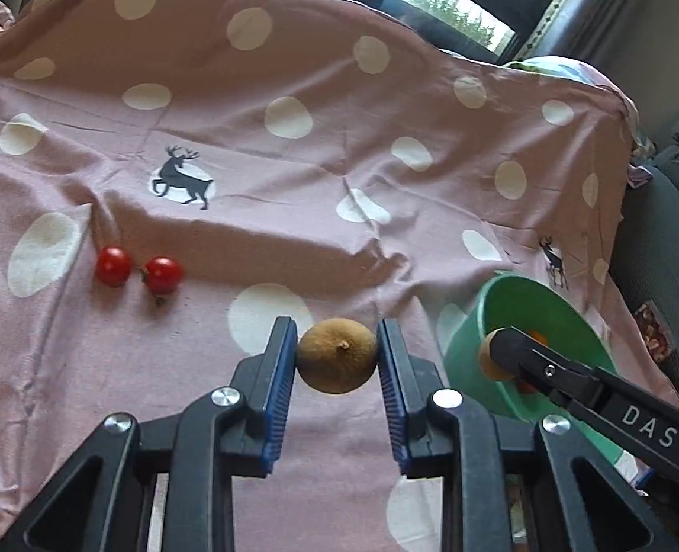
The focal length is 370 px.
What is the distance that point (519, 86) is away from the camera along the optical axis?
0.571 metres

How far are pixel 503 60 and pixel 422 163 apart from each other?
1.123m

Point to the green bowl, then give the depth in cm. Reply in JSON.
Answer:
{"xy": [464, 355], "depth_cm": 25.4}

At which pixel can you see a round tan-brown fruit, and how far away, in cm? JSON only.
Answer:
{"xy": [337, 363], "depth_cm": 10.8}

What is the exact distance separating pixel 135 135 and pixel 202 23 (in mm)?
214

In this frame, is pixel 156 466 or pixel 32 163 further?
pixel 32 163

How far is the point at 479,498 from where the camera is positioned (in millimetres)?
52

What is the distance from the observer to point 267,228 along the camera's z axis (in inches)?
11.35

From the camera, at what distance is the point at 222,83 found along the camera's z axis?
428mm

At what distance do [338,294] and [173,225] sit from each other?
0.486ft

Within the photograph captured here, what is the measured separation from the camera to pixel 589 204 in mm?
562

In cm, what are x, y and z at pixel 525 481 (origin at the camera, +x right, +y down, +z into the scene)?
(4.3, 4.9, 6.7)

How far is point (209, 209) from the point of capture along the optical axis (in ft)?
1.012

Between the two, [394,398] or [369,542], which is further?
[369,542]

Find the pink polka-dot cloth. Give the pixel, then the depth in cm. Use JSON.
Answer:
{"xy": [281, 88], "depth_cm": 44.5}

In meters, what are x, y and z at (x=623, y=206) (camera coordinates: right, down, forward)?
(0.688, -0.147, 0.668)

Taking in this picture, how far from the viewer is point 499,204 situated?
0.558 m

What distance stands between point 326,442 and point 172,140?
33.8 cm

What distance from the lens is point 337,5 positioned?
45.6 centimetres

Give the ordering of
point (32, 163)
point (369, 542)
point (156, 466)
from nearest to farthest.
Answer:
point (156, 466), point (369, 542), point (32, 163)
